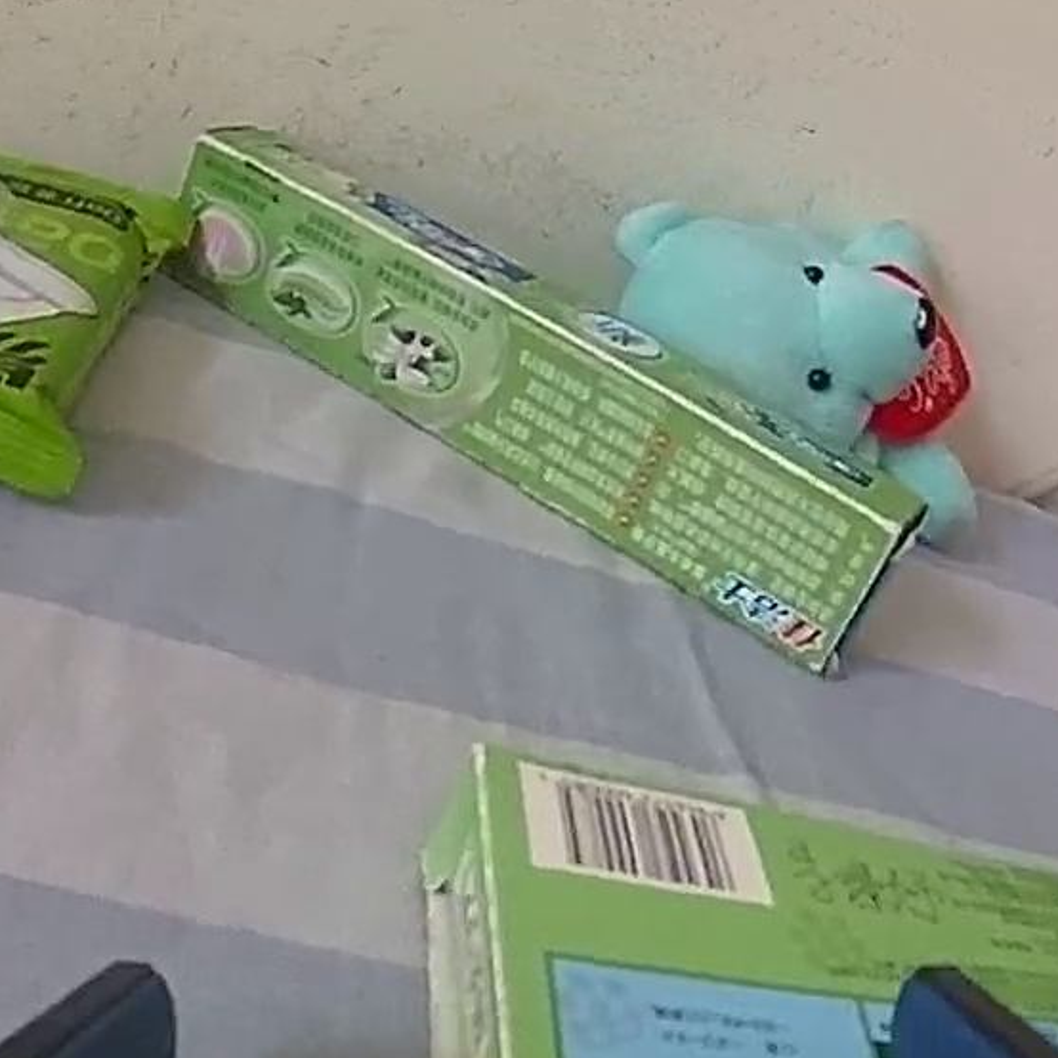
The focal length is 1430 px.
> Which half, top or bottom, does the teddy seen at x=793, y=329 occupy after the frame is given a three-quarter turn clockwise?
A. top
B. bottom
A
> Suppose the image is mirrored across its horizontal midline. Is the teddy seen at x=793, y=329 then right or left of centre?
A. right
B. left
A
